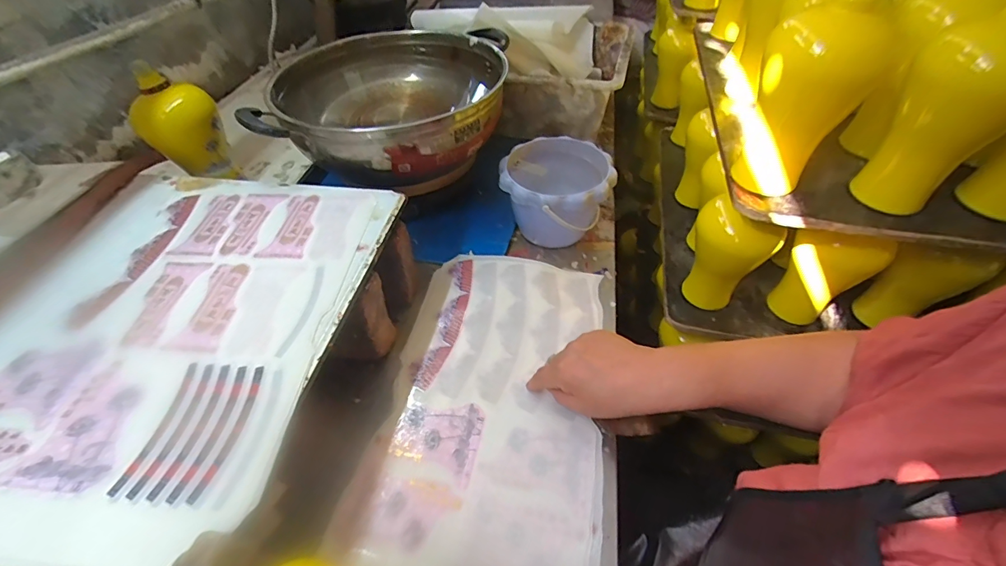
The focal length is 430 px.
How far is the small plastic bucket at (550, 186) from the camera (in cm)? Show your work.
Endpoints: (498, 183), (616, 183)
Physical size ≈ 17.9 cm
Size in the image = 616 - 498 = 118 px
Distance from the camera = focal length · physical size / size in the image = 430 · 17.9 / 118 = 65.2 cm
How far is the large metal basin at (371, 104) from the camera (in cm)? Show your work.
Endpoints: (234, 111), (474, 161)
Physical size ≈ 37.8 cm
Size in the image = √((474 - 234)² + (161 - 111)²) = 245 px
Distance from the camera = focal length · physical size / size in the image = 430 · 37.8 / 245 = 66.3 cm
